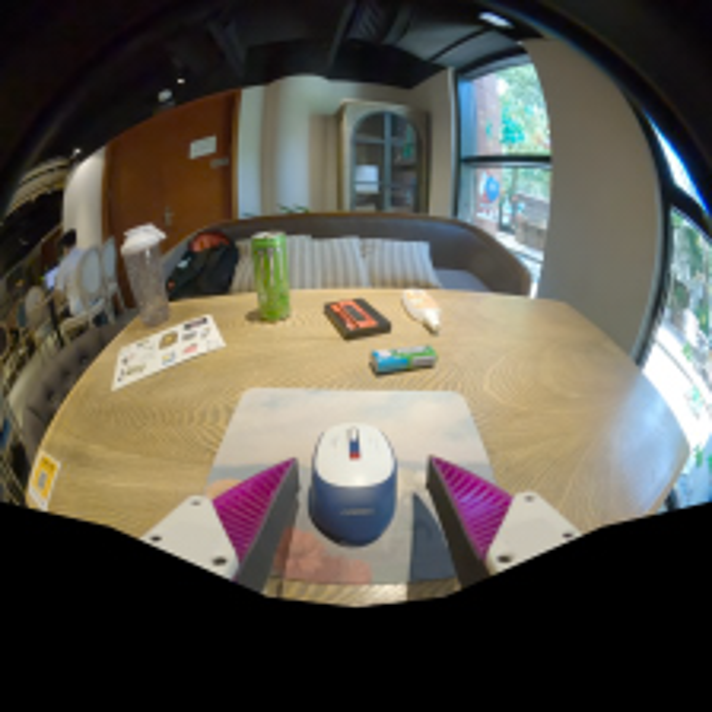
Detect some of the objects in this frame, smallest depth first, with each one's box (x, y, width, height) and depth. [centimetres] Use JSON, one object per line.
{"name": "white and blue computer mouse", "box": [308, 423, 89, 124], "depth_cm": 18.6}
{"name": "mouse pad", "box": [207, 388, 286, 197], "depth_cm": 27.3}
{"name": "blue and green pack", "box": [372, 346, 67, 29], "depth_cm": 35.6}
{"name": "clear plastic cup", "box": [121, 226, 47, 101], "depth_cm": 39.0}
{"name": "green can", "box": [251, 232, 38, 89], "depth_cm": 41.0}
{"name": "sticker sheet", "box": [111, 315, 115, 76], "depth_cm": 43.0}
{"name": "black and red cassette tape", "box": [324, 299, 67, 41], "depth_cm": 45.4}
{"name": "black backpack", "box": [165, 232, 73, 70], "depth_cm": 119.3}
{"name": "striped pillow", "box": [312, 235, 60, 54], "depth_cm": 122.6}
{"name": "striped pillow", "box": [232, 235, 89, 57], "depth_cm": 123.6}
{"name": "striped pillow", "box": [362, 238, 80, 51], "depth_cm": 125.4}
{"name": "glass door cabinet", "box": [340, 102, 89, 111], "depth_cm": 209.6}

